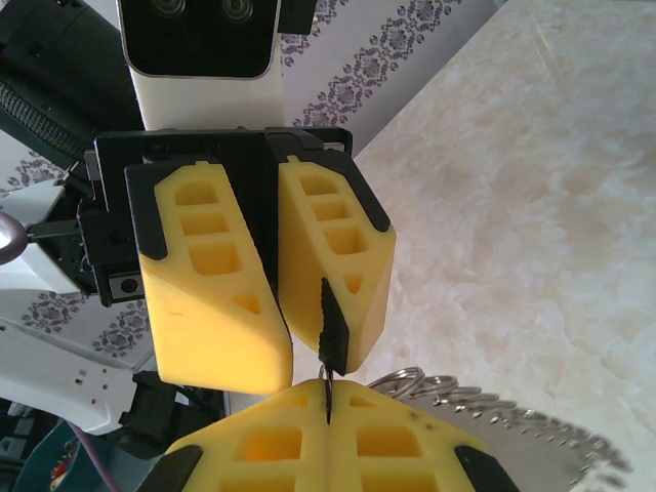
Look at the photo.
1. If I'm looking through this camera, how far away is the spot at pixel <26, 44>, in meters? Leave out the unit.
0.162
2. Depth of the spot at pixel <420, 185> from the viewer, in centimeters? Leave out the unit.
53.4
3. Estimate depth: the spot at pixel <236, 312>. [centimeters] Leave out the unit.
8.3
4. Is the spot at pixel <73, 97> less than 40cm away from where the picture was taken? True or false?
true
